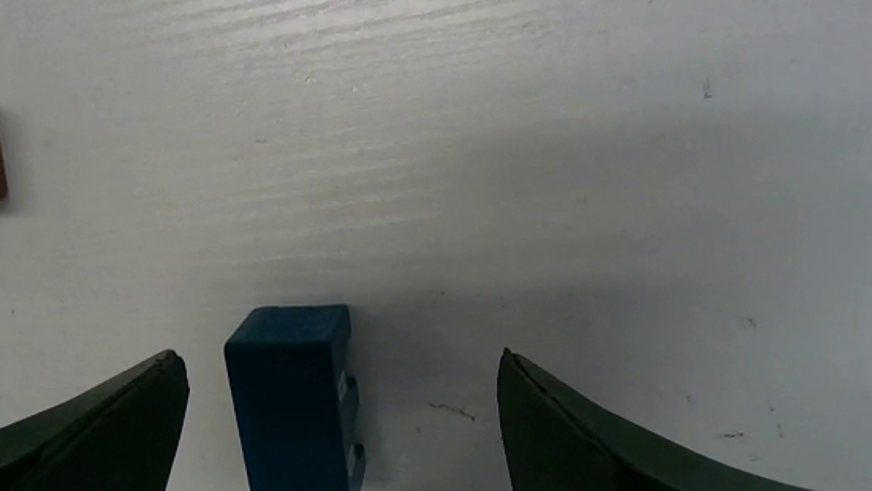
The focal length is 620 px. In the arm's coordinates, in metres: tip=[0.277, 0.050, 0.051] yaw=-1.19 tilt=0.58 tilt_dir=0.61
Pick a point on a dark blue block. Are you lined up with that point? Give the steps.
Dark blue block: pixel (295, 392)
Going straight down, the gripper lands at: (366, 311)
Offset right in the picture: about -0.015 m
Offset up in the picture: about -0.014 m
Picture right, in the arm's axes = (cos(yaw), sin(yaw)) = (cos(-1.19), sin(-1.19)) = (0.372, -0.928)
Picture up, in the arm's axes = (-sin(yaw), cos(yaw)) = (0.928, 0.372)
Move = offset right * picture right + offset up * picture up = -0.015 * (0.372, -0.928) + (-0.014) * (0.928, 0.372) = (-0.019, 0.009) m
Goal = tip + move = (0.277, 0.050) + (-0.019, 0.009) = (0.258, 0.059) m
Distance to move = sqrt((-0.019)^2 + 0.009^2) = 0.021 m
Lined up (within 0.02 m)? 0.021 >= 0.02, so no
